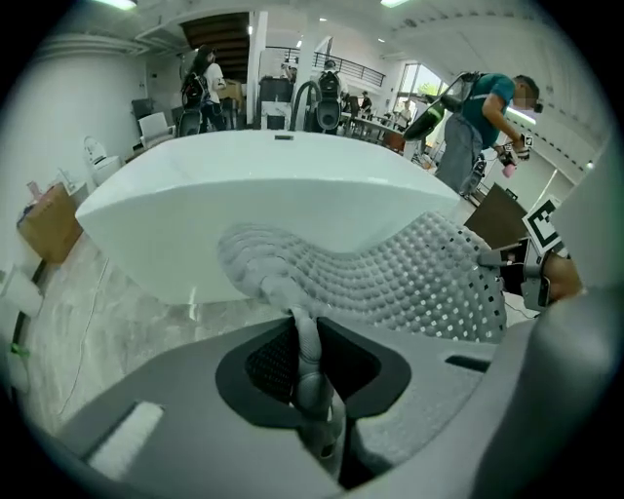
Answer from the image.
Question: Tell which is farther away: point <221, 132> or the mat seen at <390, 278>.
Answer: Point <221, 132>

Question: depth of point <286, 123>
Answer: About 190.0 cm

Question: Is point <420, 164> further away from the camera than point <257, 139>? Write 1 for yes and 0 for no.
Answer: 1

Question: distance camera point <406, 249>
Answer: About 36.9 cm

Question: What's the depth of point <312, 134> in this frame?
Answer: About 74.7 cm

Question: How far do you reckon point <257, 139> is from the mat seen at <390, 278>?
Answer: About 89.3 cm

